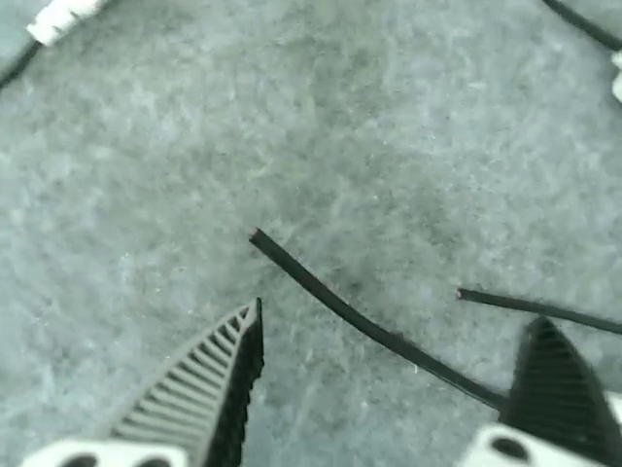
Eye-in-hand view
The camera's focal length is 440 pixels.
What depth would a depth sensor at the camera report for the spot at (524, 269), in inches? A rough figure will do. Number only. 6
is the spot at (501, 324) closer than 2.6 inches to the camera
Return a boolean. False
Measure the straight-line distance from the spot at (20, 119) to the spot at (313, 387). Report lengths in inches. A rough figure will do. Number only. 4
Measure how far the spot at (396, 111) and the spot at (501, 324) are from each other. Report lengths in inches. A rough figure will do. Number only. 3
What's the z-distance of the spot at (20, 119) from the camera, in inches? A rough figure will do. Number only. 5
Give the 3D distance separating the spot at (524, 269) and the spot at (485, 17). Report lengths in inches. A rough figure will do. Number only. 3
